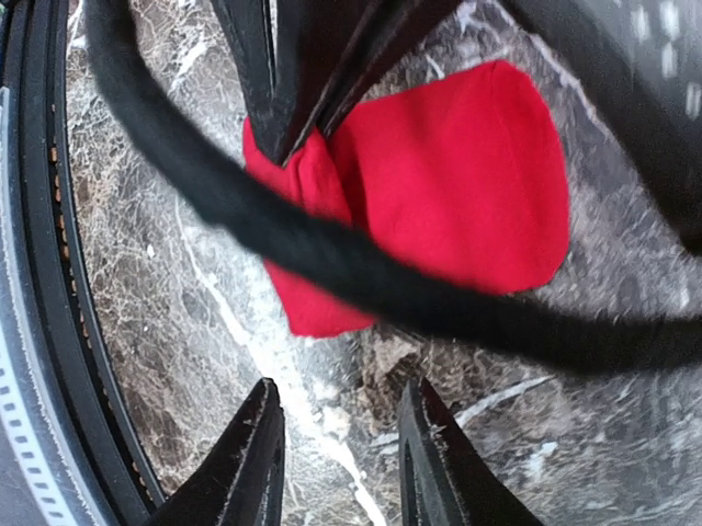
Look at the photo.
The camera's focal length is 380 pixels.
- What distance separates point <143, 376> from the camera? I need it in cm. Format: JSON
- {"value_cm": 14.8}
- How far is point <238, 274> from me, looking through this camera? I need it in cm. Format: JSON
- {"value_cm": 14.2}
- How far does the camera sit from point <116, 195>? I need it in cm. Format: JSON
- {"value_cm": 15.1}
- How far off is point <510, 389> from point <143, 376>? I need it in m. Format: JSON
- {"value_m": 0.154}
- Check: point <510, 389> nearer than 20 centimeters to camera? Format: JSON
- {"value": true}
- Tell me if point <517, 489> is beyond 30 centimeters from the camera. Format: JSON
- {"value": false}
